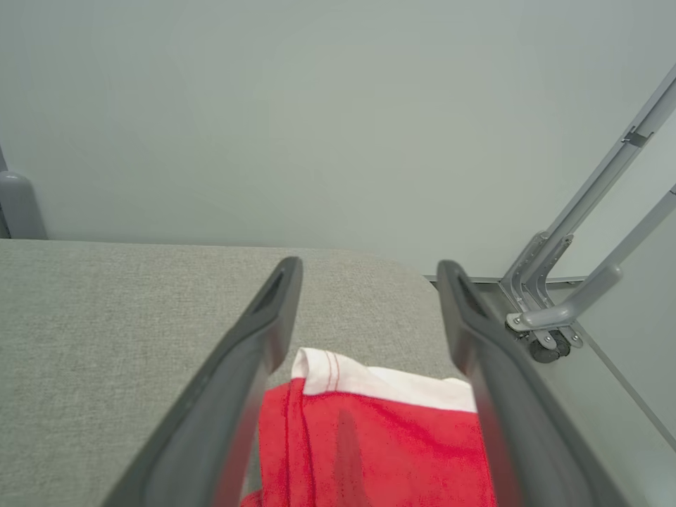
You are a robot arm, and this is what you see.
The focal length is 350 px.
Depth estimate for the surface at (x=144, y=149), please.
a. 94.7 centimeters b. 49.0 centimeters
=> b.
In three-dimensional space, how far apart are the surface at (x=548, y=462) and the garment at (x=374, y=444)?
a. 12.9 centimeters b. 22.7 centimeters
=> a.
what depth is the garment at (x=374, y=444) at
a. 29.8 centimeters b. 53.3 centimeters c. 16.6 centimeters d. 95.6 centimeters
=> c.
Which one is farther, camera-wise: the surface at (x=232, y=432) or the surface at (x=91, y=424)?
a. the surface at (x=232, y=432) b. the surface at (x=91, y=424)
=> b.
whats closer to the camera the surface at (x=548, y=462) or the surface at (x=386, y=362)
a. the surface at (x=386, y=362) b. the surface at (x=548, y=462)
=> b.
